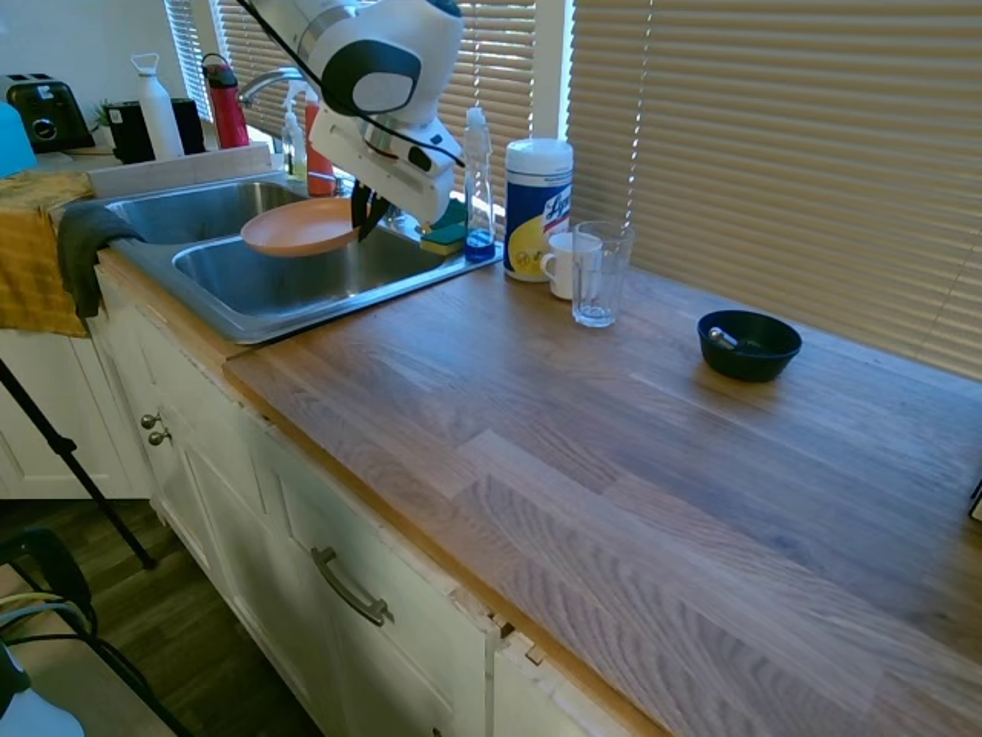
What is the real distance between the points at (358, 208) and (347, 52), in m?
0.270
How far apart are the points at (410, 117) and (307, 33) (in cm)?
13.9
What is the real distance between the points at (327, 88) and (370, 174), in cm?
18.3
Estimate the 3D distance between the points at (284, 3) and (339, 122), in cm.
16.5
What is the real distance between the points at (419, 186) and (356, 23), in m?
0.212
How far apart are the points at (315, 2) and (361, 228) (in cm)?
30.4
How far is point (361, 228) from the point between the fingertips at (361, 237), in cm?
2.6
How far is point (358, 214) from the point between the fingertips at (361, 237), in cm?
4.4
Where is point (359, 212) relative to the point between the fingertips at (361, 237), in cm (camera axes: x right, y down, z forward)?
0.6, -2.5, -4.0
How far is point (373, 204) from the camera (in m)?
0.801
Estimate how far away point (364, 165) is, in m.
0.761
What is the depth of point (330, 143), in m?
0.764
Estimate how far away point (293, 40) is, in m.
0.589
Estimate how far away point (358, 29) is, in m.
0.559
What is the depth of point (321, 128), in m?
0.756
